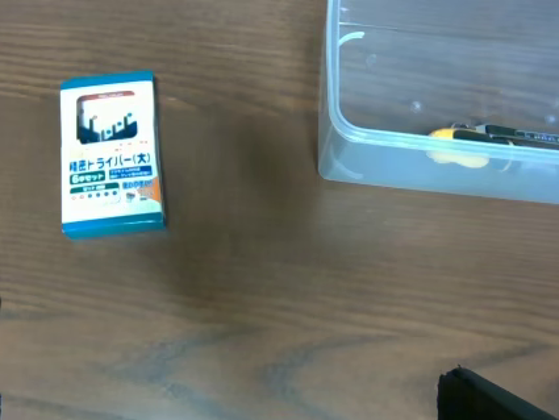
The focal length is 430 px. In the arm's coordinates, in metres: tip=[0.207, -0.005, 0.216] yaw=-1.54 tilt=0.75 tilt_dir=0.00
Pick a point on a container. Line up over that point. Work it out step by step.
Container: pixel (525, 65)
Spot straight below the gripper: (222, 372)
Error right in the picture ≈ 0.274 m
Error up in the picture ≈ 0.270 m
Picture right, in the arm's axes = (cos(yaw), sin(yaw)) = (cos(-1.54), sin(-1.54)) = (0.031, -1.000)
Picture up, in the arm's axes = (-sin(yaw), cos(yaw)) = (1.000, 0.031)
Move = error right × picture right + error up × picture up = 0.274 × (0.031, -1.000) + 0.270 × (1.000, 0.031) = (0.278, -0.266) m
New position = tip + move = (0.207, -0.005) + (0.278, -0.266) = (0.485, -0.271) m
Length of the move = √(0.278² + (-0.266)²) = 0.385 m
Lined up to begin with (within 0.02 m)? 0.385 ≥ 0.02, so no
